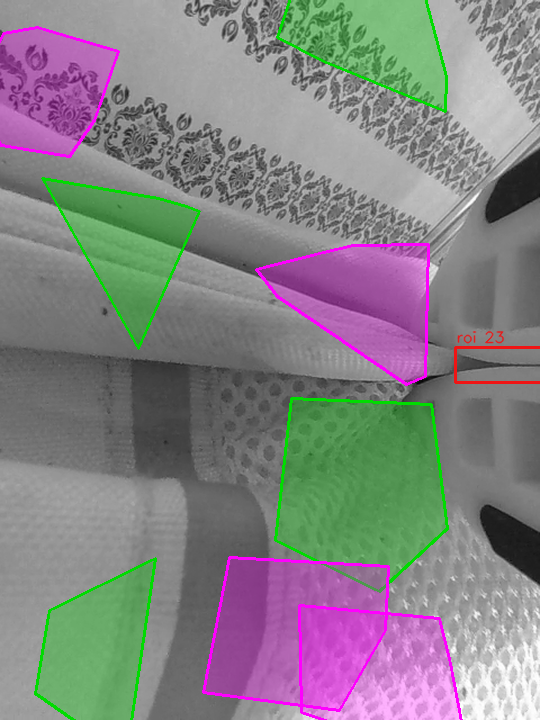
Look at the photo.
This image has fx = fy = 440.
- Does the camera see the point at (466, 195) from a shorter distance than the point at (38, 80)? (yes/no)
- no
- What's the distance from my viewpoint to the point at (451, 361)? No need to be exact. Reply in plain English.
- 3 inches, roughly.
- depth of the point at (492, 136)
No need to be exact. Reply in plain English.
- 25 inches, roughly.
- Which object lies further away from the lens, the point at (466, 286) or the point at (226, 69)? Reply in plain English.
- Probably the point at (226, 69).
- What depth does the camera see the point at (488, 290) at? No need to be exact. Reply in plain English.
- Its depth is about 3 inches.
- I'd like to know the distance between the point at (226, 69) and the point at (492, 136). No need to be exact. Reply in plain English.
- approx 18 inches
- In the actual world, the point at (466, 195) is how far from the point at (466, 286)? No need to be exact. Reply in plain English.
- Approximately 31 inches.
